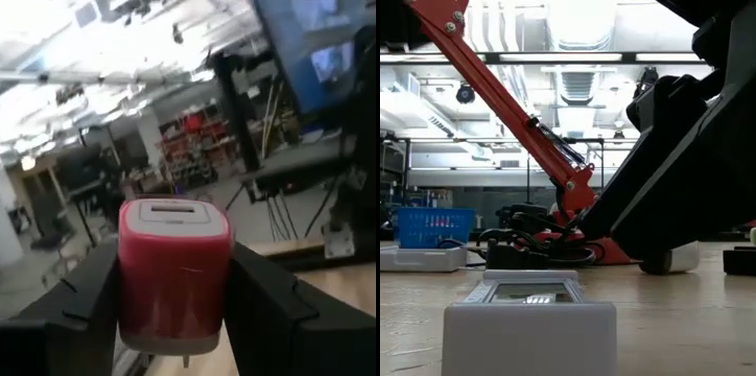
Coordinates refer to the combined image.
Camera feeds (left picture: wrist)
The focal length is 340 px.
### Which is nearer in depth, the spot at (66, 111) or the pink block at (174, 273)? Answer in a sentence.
Of the spot at (66, 111) and the pink block at (174, 273), nearest the camera position is the pink block at (174, 273).

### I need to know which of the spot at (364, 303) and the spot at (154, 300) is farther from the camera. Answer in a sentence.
Of the spot at (364, 303) and the spot at (154, 300), the more remote from the camera is the spot at (364, 303).

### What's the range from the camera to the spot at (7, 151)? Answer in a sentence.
Looking through the camera, the spot at (7, 151) is about 435.1 cm away.

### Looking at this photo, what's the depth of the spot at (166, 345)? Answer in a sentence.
The scene depth at the spot at (166, 345) is 8.7 cm.

